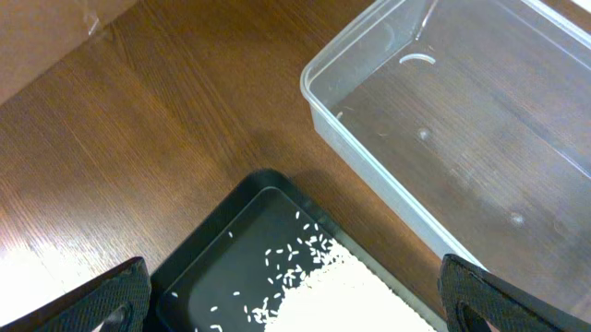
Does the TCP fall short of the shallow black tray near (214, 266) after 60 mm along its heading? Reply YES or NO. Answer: YES
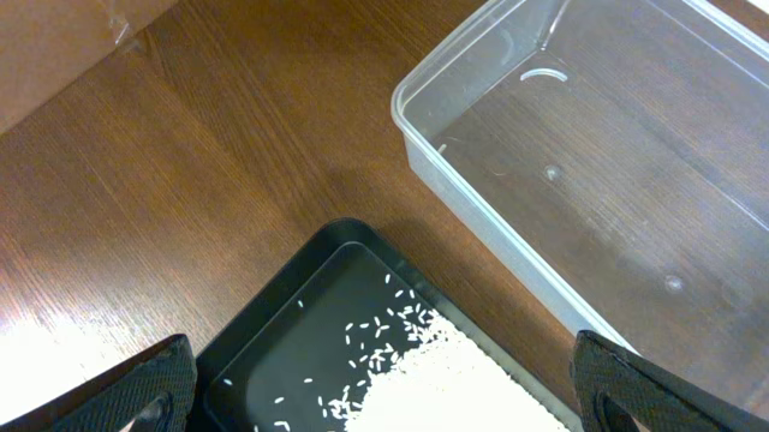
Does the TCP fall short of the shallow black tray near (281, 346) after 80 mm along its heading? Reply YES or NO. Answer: YES
